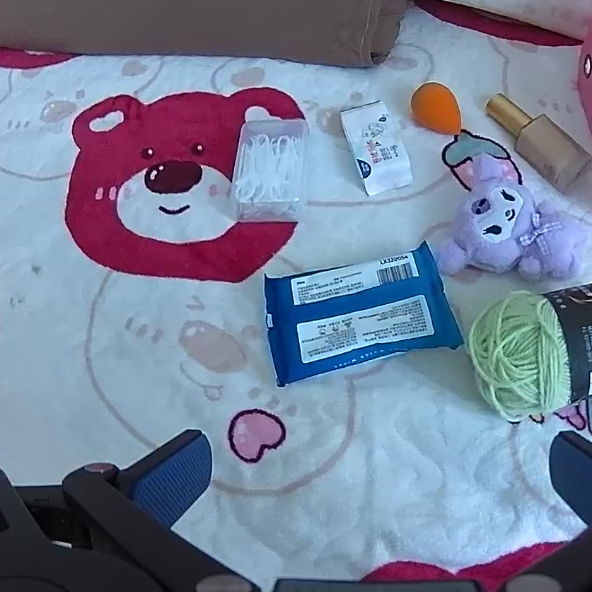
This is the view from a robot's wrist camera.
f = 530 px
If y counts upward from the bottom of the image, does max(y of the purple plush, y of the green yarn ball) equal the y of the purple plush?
yes
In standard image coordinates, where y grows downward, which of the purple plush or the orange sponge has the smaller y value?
the orange sponge
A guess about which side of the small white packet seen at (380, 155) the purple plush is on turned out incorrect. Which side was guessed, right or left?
left
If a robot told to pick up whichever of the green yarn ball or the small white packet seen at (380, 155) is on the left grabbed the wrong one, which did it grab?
the green yarn ball
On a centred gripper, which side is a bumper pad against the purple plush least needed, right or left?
left
